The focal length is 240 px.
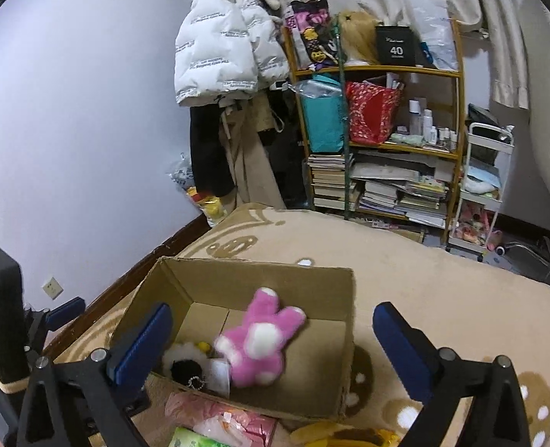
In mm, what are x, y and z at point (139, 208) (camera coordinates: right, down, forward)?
(-686, -81, 1063)

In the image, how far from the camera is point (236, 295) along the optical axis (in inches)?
11.95

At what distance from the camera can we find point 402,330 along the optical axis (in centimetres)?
7.6

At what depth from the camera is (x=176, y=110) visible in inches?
42.44

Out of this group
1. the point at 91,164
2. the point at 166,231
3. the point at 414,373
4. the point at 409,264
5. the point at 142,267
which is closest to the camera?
the point at 414,373

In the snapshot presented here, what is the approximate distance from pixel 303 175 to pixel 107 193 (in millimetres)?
953

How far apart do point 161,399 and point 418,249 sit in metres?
0.49

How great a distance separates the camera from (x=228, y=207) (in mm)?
1190

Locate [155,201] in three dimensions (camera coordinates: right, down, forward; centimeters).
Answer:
(-62.3, -12.2, 112.7)

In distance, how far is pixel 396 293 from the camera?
0.32 metres

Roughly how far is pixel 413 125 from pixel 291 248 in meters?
0.80

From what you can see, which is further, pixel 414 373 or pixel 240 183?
pixel 240 183

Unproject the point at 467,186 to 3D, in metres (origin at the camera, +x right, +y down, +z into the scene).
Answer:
(0.741, -0.155, 0.686)

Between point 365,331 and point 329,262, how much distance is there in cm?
15.0

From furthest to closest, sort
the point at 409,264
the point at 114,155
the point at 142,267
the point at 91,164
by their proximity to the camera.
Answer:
the point at 142,267 → the point at 114,155 → the point at 91,164 → the point at 409,264

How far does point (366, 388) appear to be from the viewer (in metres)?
0.21

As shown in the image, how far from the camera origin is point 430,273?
12.92 inches

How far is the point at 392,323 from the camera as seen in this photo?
8.3 cm

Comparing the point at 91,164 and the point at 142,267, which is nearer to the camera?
the point at 91,164

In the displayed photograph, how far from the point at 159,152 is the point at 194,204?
0.38m

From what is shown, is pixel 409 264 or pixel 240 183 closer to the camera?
pixel 409 264

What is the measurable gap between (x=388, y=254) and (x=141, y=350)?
0.40m

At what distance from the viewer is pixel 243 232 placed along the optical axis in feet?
1.77
